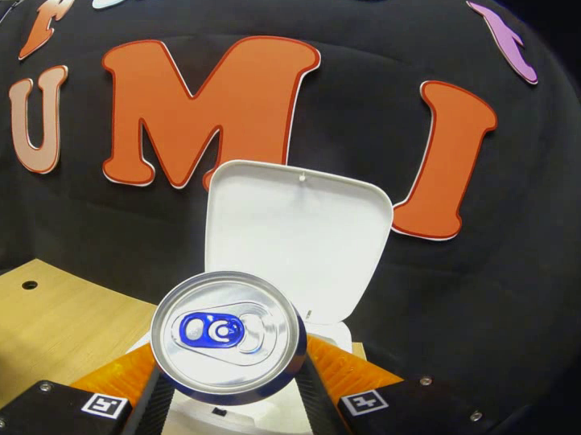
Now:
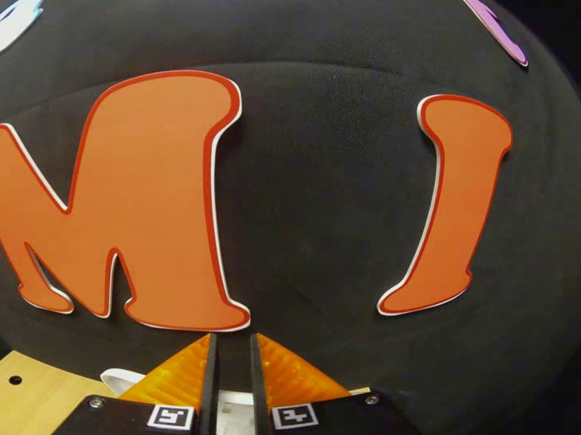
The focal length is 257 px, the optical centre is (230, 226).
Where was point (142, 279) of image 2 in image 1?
[229, 152]
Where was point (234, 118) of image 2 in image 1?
[315, 67]
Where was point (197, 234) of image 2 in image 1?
[278, 126]
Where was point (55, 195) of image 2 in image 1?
[187, 87]
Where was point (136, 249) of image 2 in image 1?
[233, 129]
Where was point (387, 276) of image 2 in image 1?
[395, 190]
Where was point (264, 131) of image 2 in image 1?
[329, 79]
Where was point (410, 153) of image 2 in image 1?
[414, 111]
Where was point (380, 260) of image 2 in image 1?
[388, 174]
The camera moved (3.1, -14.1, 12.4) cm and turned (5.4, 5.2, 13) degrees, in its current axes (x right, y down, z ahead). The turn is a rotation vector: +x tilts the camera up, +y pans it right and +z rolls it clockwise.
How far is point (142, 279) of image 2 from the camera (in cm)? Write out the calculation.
Match in image 1: (229, 152)
Lens distortion: too large to triangulate
Depth ≈ 24.3 cm
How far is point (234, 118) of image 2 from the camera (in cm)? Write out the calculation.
Match in image 1: (315, 67)
Lens distortion: too large to triangulate
Depth ≈ 17.9 cm
